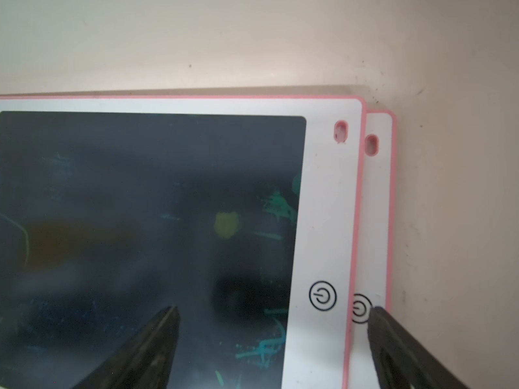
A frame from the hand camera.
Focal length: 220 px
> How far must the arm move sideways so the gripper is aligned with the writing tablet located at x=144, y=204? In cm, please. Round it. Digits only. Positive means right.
-7
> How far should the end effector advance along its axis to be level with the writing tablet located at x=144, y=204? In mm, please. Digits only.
45
